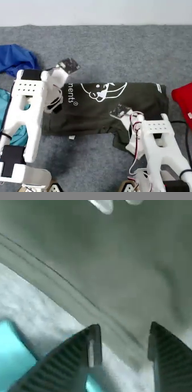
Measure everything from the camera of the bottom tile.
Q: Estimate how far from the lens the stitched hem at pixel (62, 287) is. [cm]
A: 19.0cm
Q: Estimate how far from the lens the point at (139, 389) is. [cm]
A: 21.4cm
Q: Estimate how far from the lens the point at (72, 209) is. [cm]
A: 16.9cm
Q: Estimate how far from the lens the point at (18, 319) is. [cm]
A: 20.4cm
